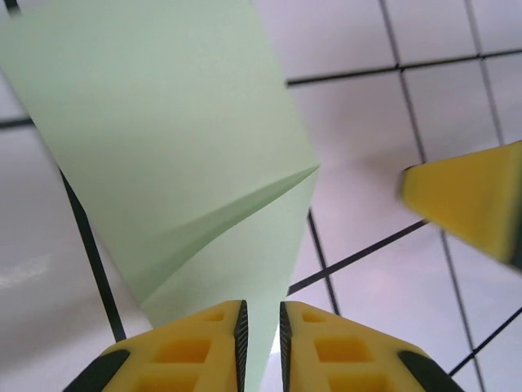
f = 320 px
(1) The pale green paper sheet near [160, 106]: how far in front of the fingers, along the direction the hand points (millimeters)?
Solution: Still 71 millimeters.
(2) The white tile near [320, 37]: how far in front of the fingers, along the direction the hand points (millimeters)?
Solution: Still 133 millimeters.
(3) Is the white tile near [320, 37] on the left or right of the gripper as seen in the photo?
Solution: Right, judging by the image.
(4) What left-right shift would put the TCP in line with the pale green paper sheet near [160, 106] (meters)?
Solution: Approximately 0.044 meters left.
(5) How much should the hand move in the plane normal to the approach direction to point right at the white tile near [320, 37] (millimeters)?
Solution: You'd move 32 millimeters right and 73 millimeters up.
